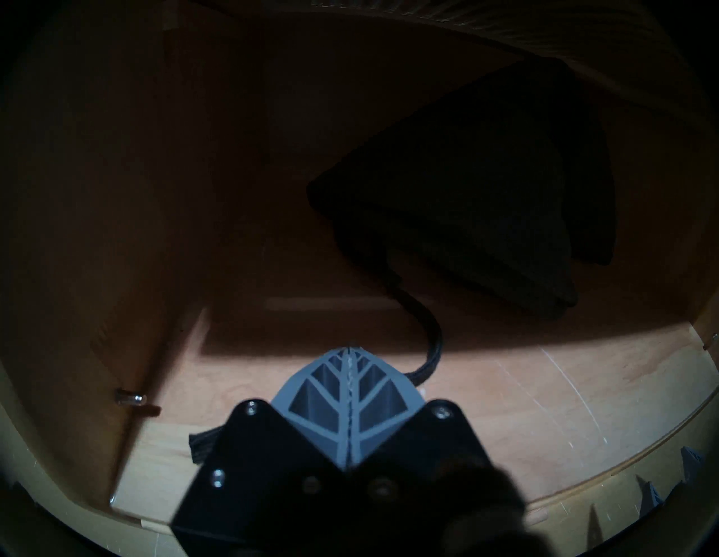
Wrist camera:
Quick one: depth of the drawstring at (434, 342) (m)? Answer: I'd estimate 0.126 m.
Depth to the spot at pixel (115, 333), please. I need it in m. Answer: Close to 0.084 m.
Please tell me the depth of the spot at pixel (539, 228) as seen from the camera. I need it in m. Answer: About 0.132 m.
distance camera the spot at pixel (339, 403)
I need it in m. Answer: Approximately 0.085 m.
